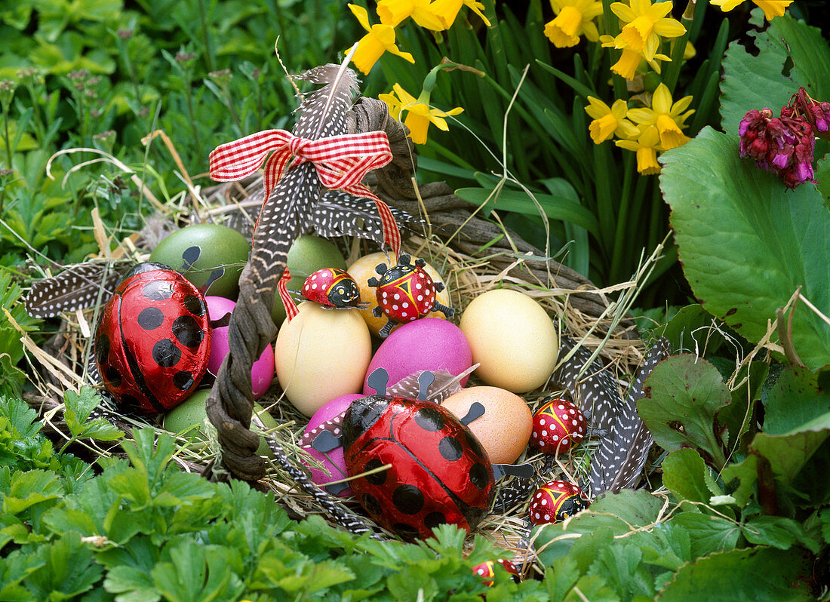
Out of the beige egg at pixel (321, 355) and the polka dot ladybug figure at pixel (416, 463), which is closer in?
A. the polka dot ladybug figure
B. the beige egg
A
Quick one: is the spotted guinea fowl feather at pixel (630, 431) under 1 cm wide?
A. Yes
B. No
B
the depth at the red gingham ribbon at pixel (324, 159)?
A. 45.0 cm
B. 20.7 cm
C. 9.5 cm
A
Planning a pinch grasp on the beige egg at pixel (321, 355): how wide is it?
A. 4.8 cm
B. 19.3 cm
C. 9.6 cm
A
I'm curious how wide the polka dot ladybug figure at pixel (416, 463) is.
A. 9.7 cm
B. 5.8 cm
B
